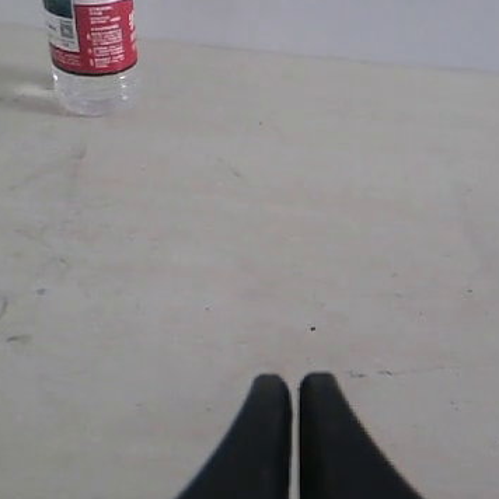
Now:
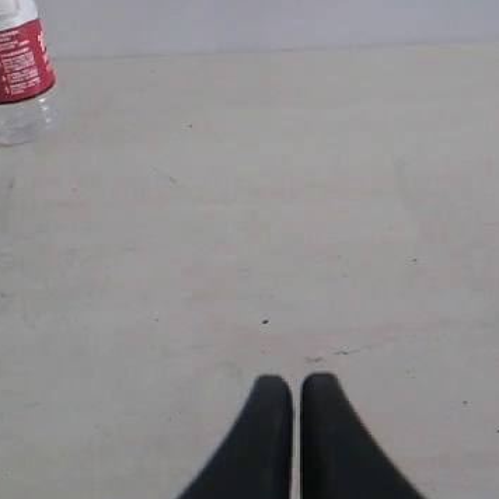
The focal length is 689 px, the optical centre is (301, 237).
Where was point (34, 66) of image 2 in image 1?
[120, 43]
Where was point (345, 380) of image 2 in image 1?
[386, 400]
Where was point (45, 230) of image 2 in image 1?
[109, 204]
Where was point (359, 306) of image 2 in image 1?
[408, 328]
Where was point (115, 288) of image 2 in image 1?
[170, 271]
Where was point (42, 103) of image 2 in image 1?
[122, 80]
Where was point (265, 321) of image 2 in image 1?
[313, 328]
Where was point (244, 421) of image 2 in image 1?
on the gripper
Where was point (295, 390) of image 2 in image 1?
on the gripper
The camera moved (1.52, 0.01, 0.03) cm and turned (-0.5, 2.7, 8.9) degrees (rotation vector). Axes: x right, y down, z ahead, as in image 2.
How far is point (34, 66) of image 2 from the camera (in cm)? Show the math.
In image 1: (120, 43)
Lens distortion: small
With the camera's turn undone = (120, 43) rotated by (0.5, -2.7, -8.9) degrees = (56, 67)
Parallax in x = 56 - 34 = 22 px
Pixels from centre = 56 - 301 = -245 px
Depth = (focal length · move right - pixels from centre · move ahead) / parallax = (689 · 1.52 - (-245) · 0.03) / 22 = (1047.28 - (-7.35)) / 22 = 1054.63 / 22 = 47.9 cm
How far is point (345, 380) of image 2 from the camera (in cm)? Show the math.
In image 1: (386, 400)
Lens distortion: small
With the camera's turn undone = (386, 400) rotated by (0.5, -2.7, -8.9) degrees = (377, 380)
Parallax in x = 377 - 345 = 32 px
Pixels from centre = 377 - 301 = 76 px
Depth = (focal length · move right - pixels from centre · move ahead) / parallax = (689 · 1.52 - 76 · 0.03) / 32 = (1047.28 - 2.28) / 32 = 1045 / 32 = 32.7 cm
